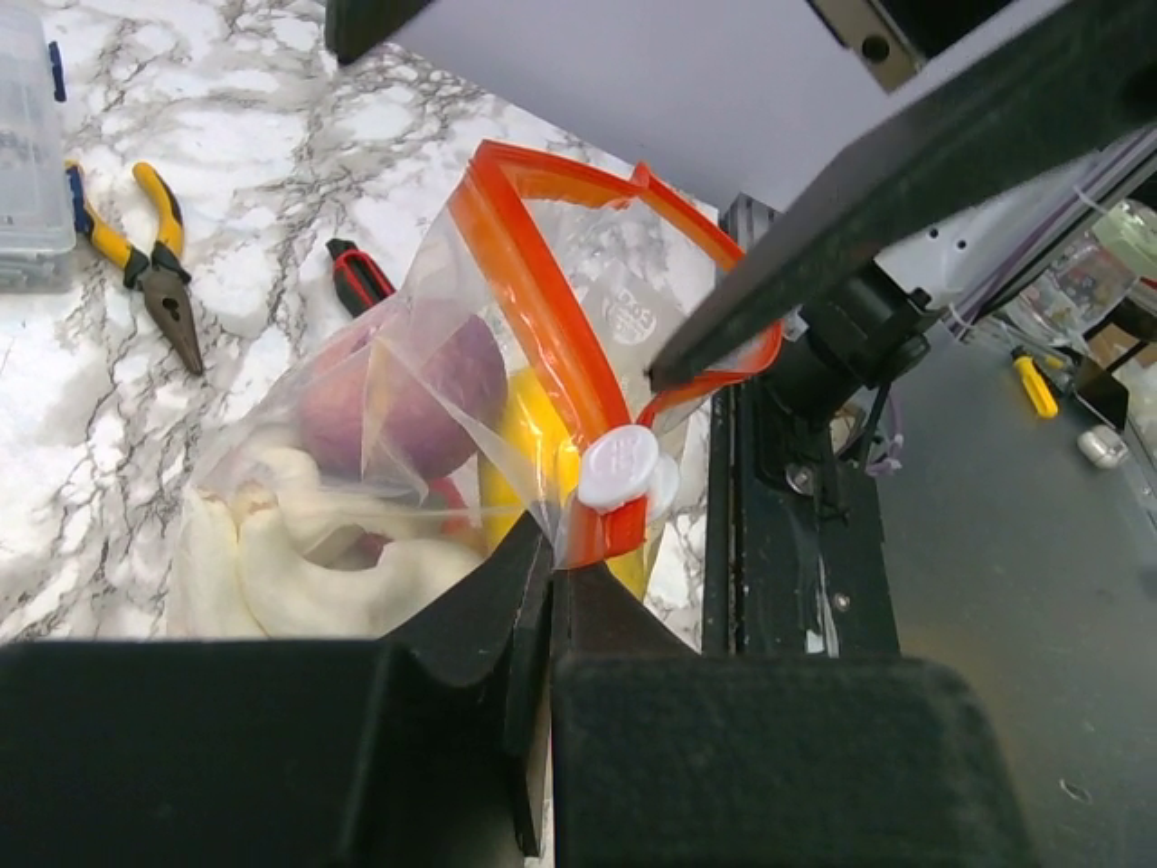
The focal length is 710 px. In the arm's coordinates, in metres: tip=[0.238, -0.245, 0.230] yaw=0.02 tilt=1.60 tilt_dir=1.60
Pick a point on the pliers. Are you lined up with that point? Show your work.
Pliers: pixel (158, 275)
Going straight down, the gripper lands at: (553, 531)
Error right in the image ~ -0.173 m
Error up in the image ~ 0.246 m
Image right, in the arm's axes = (cos(yaw), sin(yaw)) = (cos(0.02), sin(0.02)) = (1.000, 0.020)
Image up, in the arm's axes = (-sin(yaw), cos(yaw)) = (-0.020, 1.000)
Move = error right * image right + error up * image up = -0.173 * (1.000, 0.020) + 0.246 * (-0.020, 1.000) = (-0.178, 0.243) m
Goal = tip + move = (0.238, -0.245) + (-0.178, 0.243) = (0.060, -0.002) m
Distance to move = sqrt((-0.178)**2 + 0.243**2) = 0.301 m
Lined up (within 0.02 m)? 0.301 >= 0.02, so no
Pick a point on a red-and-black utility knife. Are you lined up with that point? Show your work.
Red-and-black utility knife: pixel (358, 281)
Going straight down, the gripper lands at: (553, 531)
Error right in the image ~ -0.071 m
Error up in the image ~ 0.288 m
Image right, in the arm's axes = (cos(yaw), sin(yaw)) = (cos(0.02), sin(0.02)) = (1.000, 0.020)
Image up, in the arm's axes = (-sin(yaw), cos(yaw)) = (-0.020, 1.000)
Move = error right * image right + error up * image up = -0.071 * (1.000, 0.020) + 0.288 * (-0.020, 1.000) = (-0.077, 0.287) m
Goal = tip + move = (0.238, -0.245) + (-0.077, 0.287) = (0.161, 0.042) m
Distance to move = sqrt((-0.077)**2 + 0.287**2) = 0.297 m
Lined up (within 0.02 m)? 0.297 >= 0.02, so no
